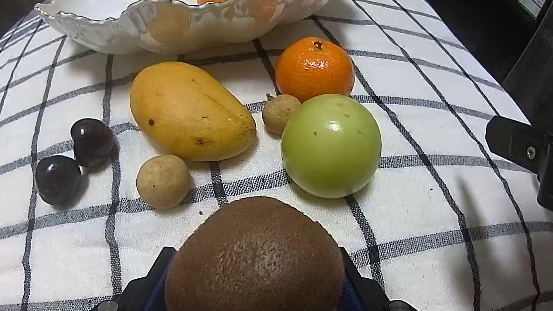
I'm wondering whether the yellow mango is less wide than 80 millimetres. Yes
Judging from the image, how far is the orange located at (314, 67) from the dark plum located at (58, 174)? 151 millimetres
